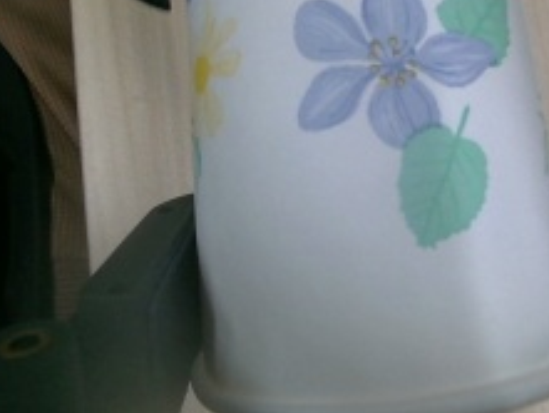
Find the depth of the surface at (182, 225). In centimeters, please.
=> 8.0 cm
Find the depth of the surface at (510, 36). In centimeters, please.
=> 6.1 cm
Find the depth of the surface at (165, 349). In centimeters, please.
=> 6.6 cm
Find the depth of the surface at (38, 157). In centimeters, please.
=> 25.4 cm
